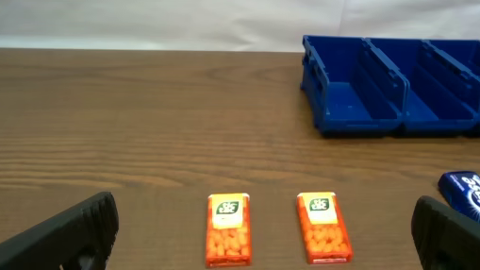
Can you tell me the distance from the gripper's fingers to the blue packet? Use millimetres. Roughly is fine. Around 281 millimeters
Lining up with the orange box at column 328, row 247 — what's the left/right and up/down move for the gripper? Use millimetres. Roughly is fine. Right 52 millimeters; down 148 millimeters
In the approach direction, what's the distance between the fingertips and the orange box at column 328, row 247? Use millimetres. Roughly is fine. Around 105 millimeters
